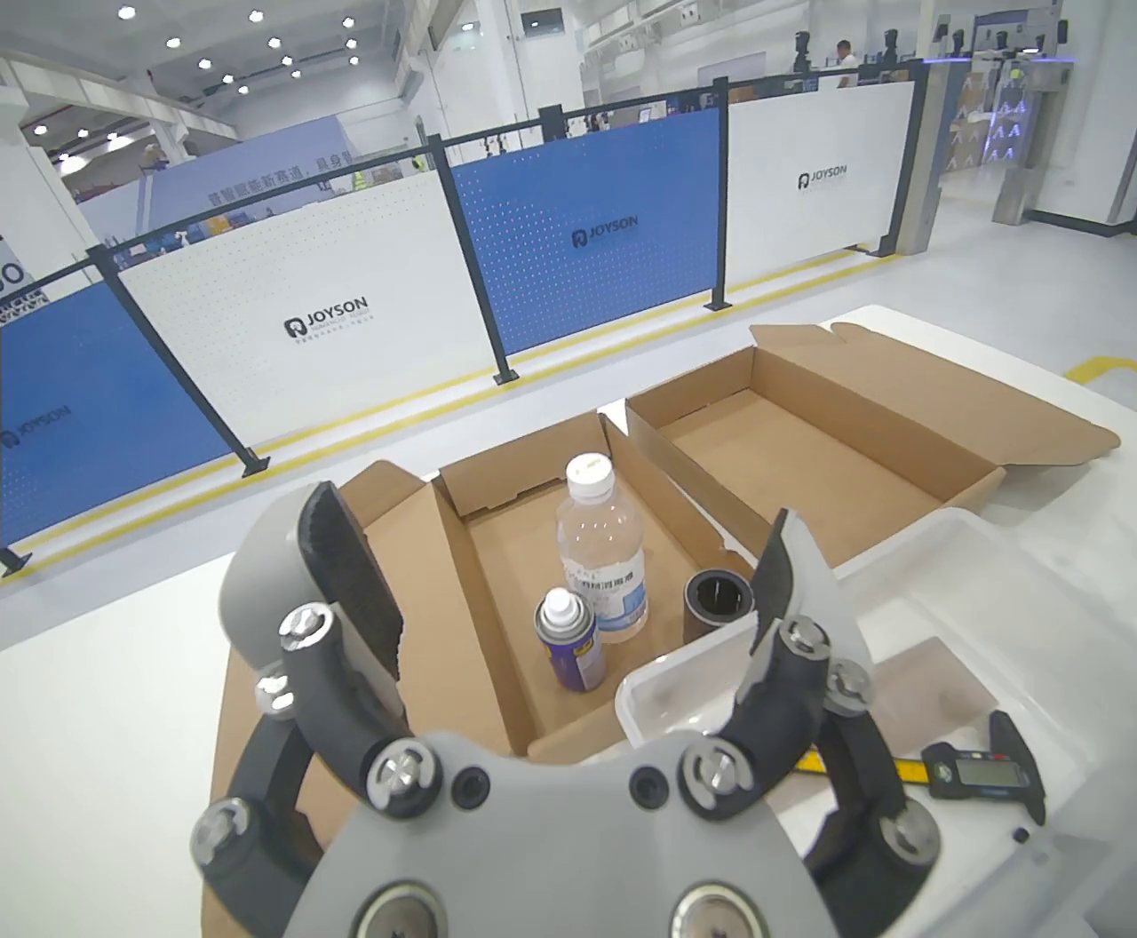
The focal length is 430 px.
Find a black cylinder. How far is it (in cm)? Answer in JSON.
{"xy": [716, 603], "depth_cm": 33.2}
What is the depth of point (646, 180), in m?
2.162
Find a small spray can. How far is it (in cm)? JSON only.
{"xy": [571, 639], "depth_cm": 29.0}
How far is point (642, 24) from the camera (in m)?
2.457
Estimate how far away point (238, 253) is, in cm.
176.5
